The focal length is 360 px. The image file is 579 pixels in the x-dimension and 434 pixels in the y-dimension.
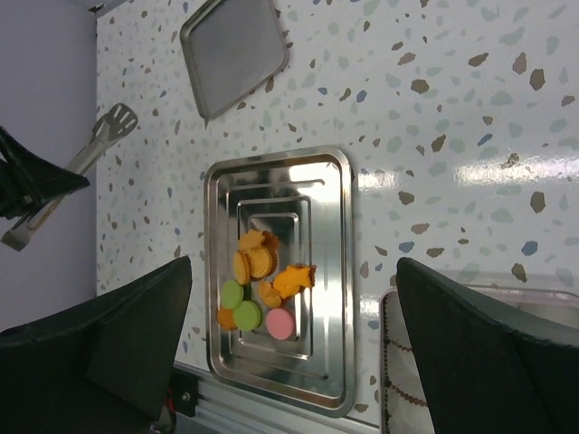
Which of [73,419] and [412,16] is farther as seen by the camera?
[412,16]

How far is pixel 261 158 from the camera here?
1.689 feet

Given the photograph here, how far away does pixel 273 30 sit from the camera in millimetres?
511

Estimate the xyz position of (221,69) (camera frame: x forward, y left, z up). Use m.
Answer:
(0.569, 0.122, 0.247)

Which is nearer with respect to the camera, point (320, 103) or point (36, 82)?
point (320, 103)

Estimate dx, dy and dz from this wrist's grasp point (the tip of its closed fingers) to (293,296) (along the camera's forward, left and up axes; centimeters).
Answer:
(34.4, 0.3, -8.4)

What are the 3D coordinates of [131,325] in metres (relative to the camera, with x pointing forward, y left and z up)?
(0.095, 0.045, -0.028)

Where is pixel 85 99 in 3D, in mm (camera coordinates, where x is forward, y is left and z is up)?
(819, 492, 286)

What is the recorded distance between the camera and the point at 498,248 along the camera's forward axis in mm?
359

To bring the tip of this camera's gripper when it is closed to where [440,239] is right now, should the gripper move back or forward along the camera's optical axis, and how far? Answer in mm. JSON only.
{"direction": "forward", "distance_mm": 240}

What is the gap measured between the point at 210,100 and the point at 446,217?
16.21 inches

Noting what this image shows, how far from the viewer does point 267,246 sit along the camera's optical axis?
1.689 ft

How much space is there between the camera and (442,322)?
0.102 m

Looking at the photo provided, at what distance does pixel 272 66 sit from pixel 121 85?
0.394 meters

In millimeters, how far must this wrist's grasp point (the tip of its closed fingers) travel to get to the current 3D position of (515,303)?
281

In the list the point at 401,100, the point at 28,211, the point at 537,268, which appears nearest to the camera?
the point at 537,268

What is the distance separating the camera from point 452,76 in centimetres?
38.2

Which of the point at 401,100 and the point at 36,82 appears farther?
the point at 36,82

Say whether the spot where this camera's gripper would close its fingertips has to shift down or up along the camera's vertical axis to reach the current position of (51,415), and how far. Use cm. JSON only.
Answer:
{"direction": "down", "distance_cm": 1.9}

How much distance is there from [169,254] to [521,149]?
21.84 inches

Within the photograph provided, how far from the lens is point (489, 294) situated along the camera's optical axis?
35.0cm

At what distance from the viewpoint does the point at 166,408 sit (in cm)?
61.6

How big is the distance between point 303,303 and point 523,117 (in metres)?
0.333

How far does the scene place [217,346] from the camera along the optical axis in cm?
57.1

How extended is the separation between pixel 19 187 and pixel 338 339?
43.4cm

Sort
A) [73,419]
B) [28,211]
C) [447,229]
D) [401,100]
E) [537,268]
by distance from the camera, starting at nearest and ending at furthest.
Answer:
[73,419]
[537,268]
[447,229]
[401,100]
[28,211]

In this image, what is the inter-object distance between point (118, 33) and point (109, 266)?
49.0 centimetres
